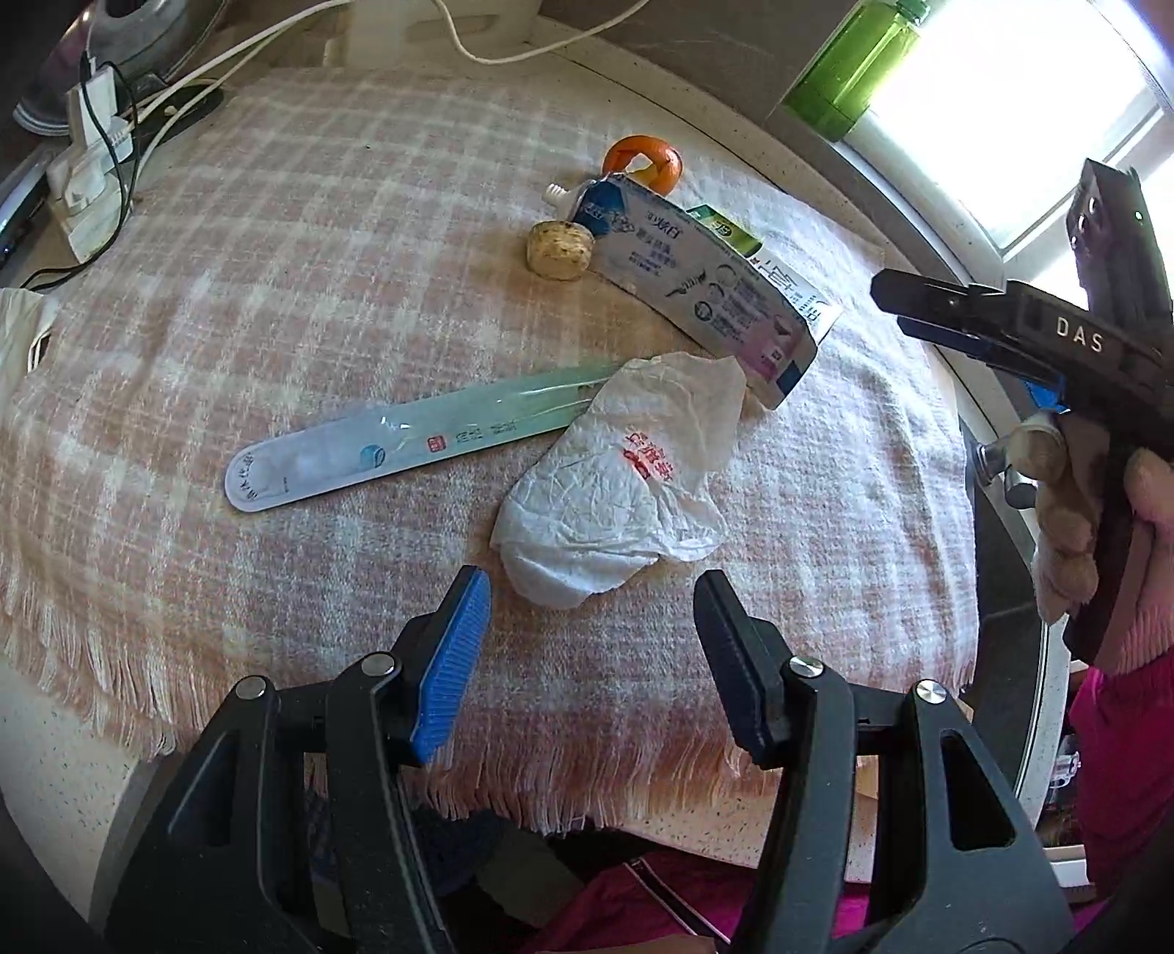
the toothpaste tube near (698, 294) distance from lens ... 21.0 centimetres
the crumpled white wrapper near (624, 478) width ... 7.6 centimetres
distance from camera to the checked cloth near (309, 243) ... 17.8 centimetres
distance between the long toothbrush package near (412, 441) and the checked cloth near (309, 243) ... 12.9 centimetres
